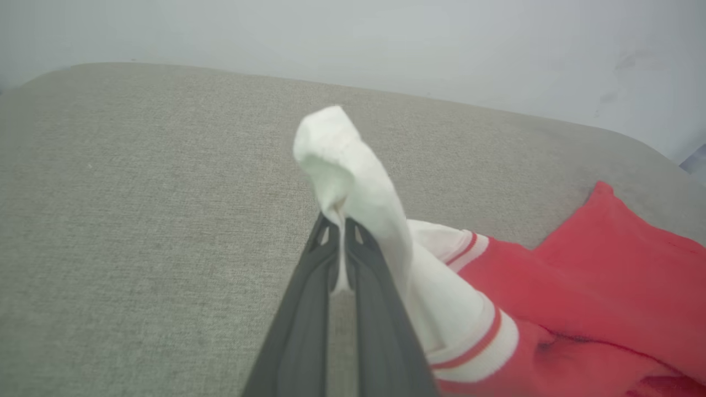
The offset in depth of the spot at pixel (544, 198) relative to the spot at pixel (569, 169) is -5.6cm.
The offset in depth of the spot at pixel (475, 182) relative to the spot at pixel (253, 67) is -27.8cm.
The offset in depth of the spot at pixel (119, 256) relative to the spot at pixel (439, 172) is -11.1cm.
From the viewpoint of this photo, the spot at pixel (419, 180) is 26.3cm away.
